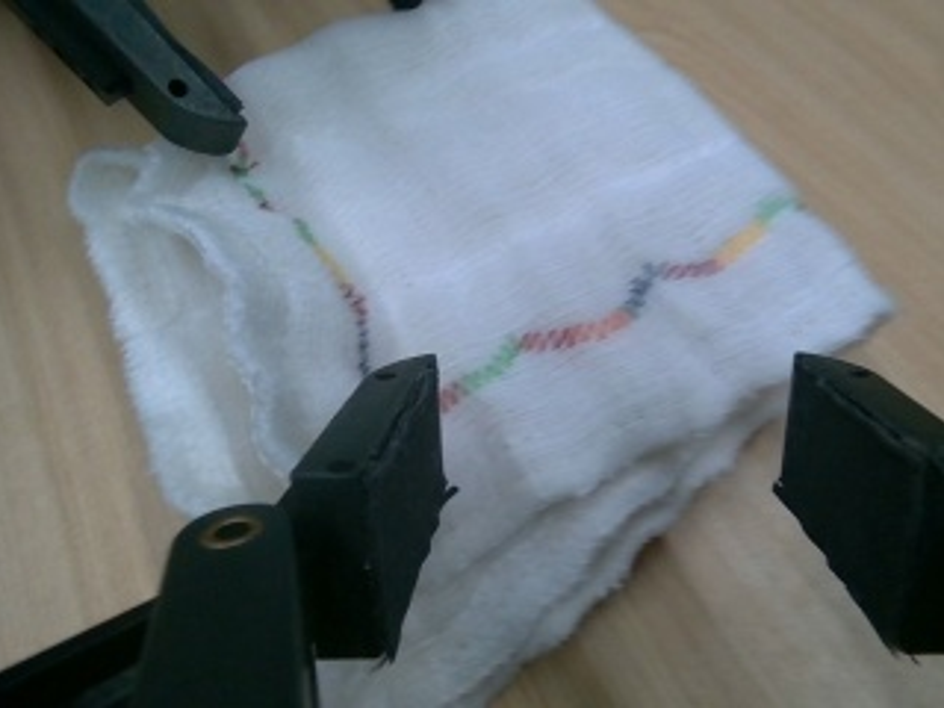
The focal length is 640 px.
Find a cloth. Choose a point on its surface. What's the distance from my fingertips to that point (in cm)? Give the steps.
Where the fingertips would meet: at (609, 403), depth ≈ 11.2 cm
Cloth: at (488, 199), depth ≈ 14.5 cm
Ahead = object depth - fingertip depth = 14.5 - 11.2 = 3.3 cm
Right of the fingertips ≈ -2.5 cm
Down from the fingertips ≈ -4.4 cm
Total distance = sqrt(ahead^2 + right^2 + down^2) = sqrt(3.3^2 + (-2.5)^2 + (-4.4)^2) = 6.0 cm
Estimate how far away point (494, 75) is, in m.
0.162
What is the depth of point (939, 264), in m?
0.168
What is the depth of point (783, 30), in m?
0.211
